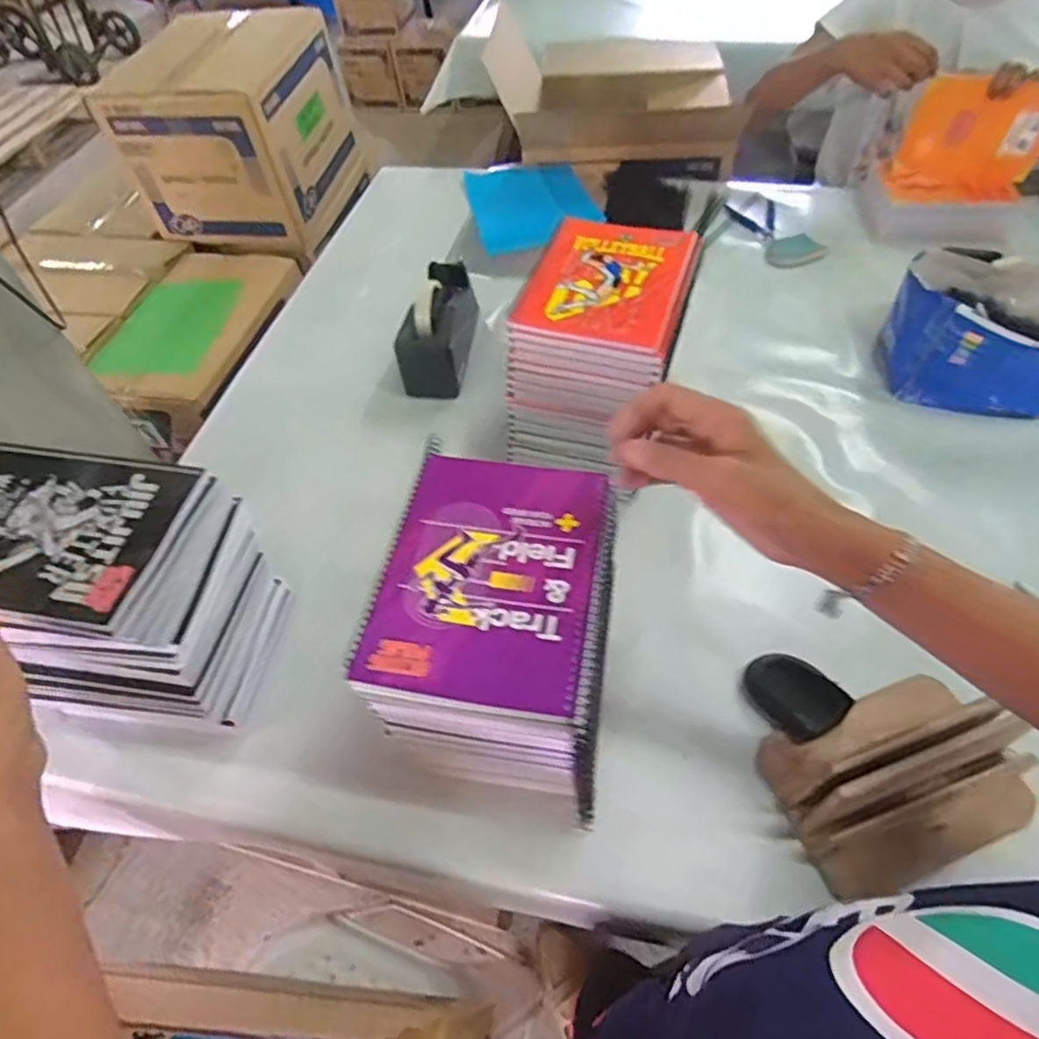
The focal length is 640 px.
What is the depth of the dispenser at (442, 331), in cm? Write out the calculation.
Edge pixels: (454, 262), (420, 399)
Physical span ≈ 19.9 cm
Apparent span = √((454 − 420)² + (399 − 262)²) = 141 px
Depth = focal length × physical span ÷ apparent span = 640 × 19.9 ÷ 141 = 90.3 cm
